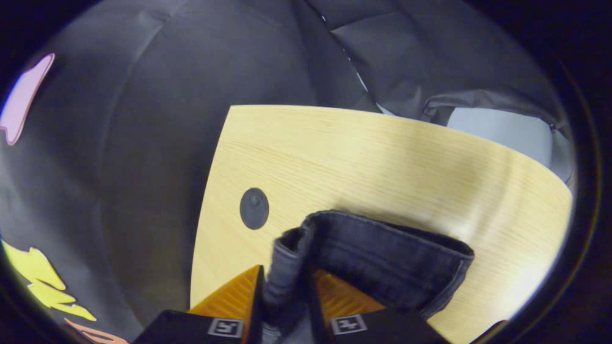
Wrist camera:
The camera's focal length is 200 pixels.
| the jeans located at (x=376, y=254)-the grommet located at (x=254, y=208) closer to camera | The jeans |
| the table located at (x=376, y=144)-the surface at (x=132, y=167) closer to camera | The table located at (x=376, y=144) |
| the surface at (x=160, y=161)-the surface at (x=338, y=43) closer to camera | The surface at (x=160, y=161) |
